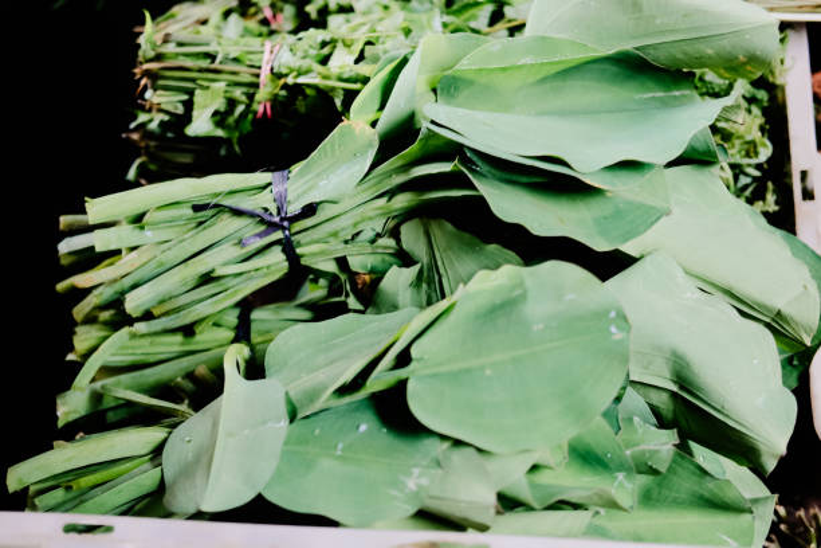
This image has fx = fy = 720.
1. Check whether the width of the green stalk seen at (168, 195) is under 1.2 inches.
Yes.
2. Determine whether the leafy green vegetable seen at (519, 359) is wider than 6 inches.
No.
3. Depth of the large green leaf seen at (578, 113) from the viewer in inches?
15.7
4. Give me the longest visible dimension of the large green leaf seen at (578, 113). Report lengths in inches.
6.3
